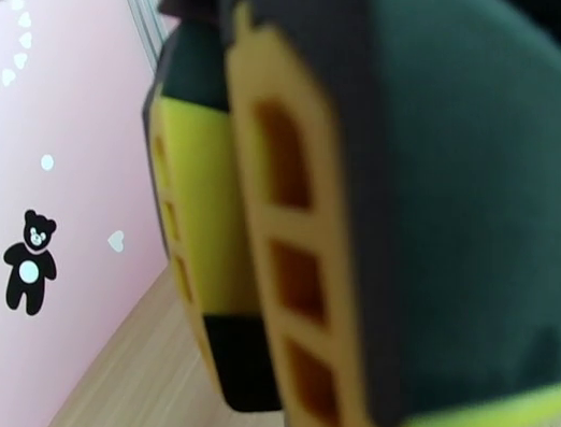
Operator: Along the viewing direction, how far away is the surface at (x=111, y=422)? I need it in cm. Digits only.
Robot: 52.5
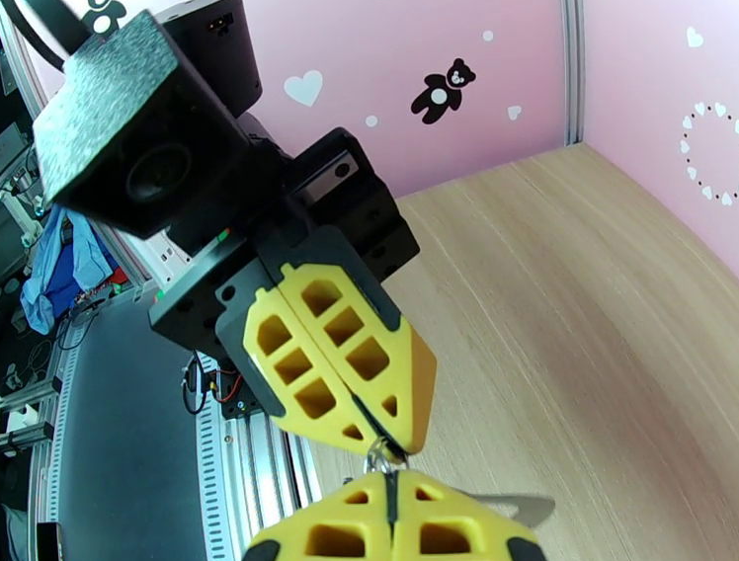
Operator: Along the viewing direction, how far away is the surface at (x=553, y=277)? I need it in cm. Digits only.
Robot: 56.5
